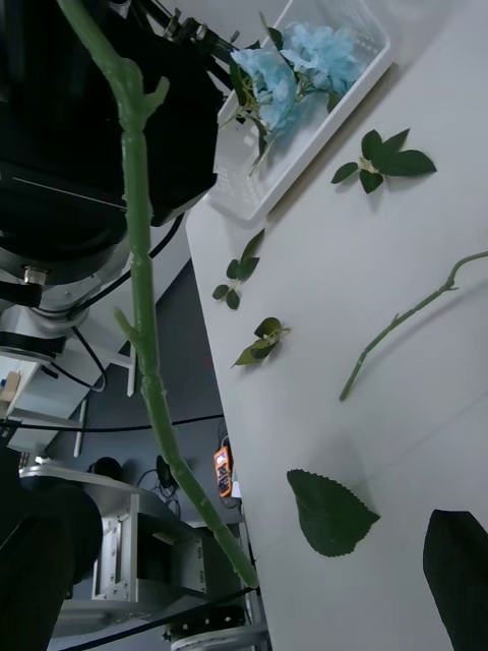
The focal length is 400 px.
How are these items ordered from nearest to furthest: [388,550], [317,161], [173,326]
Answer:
[388,550]
[317,161]
[173,326]

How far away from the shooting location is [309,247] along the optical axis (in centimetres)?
59.9

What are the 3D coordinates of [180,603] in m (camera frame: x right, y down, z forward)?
(-0.083, 0.396, 0.565)

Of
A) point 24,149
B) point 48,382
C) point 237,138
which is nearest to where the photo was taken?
point 24,149

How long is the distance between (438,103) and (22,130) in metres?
0.515

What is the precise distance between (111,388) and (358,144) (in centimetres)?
343.6

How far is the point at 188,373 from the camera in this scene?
8.207ft

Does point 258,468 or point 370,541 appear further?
point 258,468

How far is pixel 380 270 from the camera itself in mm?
468

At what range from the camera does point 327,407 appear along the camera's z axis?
1.507 ft

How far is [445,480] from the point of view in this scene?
12.91 inches

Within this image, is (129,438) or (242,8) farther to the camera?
(129,438)

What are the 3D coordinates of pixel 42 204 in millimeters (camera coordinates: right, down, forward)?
(-77, -48, 156)

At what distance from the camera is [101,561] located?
21.84 inches

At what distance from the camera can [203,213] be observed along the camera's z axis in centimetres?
101.9

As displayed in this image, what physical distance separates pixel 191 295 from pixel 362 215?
2416 millimetres

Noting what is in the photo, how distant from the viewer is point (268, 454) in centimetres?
51.3

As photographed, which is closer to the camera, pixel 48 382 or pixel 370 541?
pixel 370 541

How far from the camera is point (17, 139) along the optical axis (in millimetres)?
139

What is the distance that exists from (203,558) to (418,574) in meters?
0.412

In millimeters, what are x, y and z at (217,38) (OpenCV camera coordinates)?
(-57, -761, 1041)

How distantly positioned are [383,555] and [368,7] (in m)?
0.648

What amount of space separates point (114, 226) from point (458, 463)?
31.9 cm
